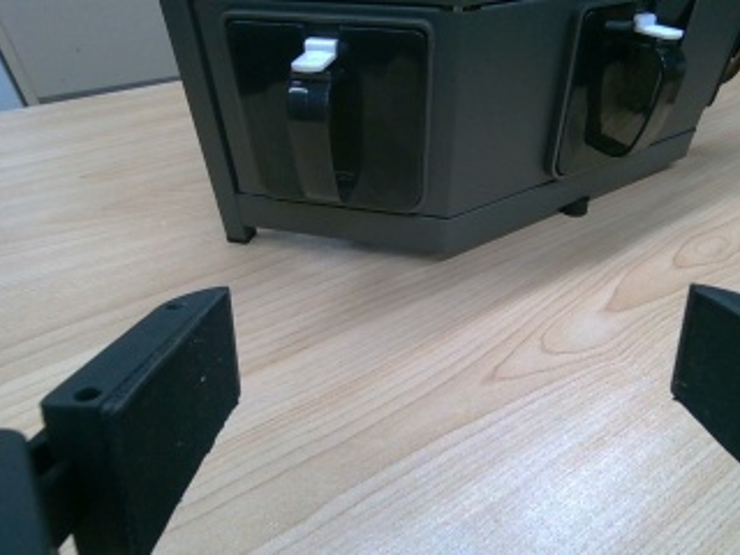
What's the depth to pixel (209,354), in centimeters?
8.8 cm
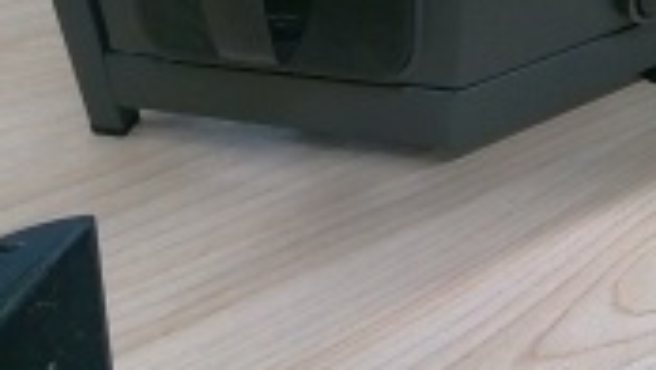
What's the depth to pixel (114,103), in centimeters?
25.4 cm
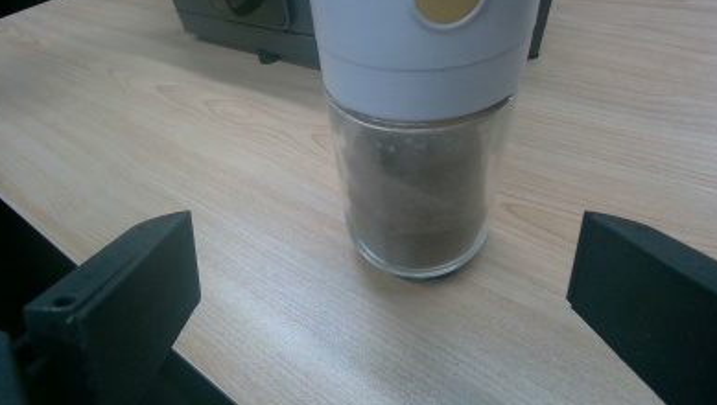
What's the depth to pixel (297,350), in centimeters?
14.7 cm
